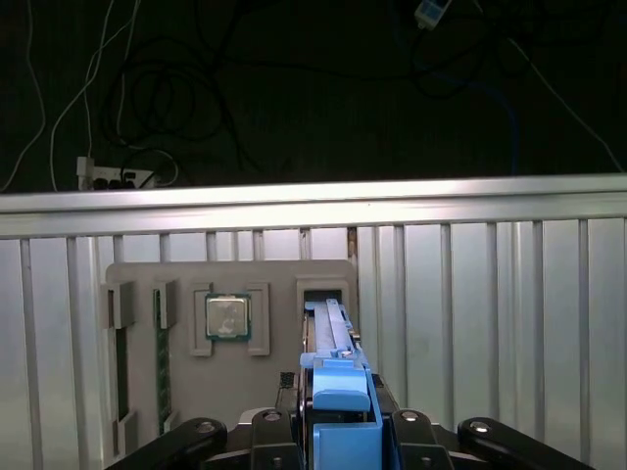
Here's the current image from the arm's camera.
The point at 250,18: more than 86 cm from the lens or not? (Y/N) Y
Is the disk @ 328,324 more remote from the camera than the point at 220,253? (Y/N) N
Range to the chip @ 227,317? 30.8 cm
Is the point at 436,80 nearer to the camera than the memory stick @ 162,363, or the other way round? the memory stick @ 162,363
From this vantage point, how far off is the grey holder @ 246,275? 31.7 cm
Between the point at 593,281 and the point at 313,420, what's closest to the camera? the point at 313,420
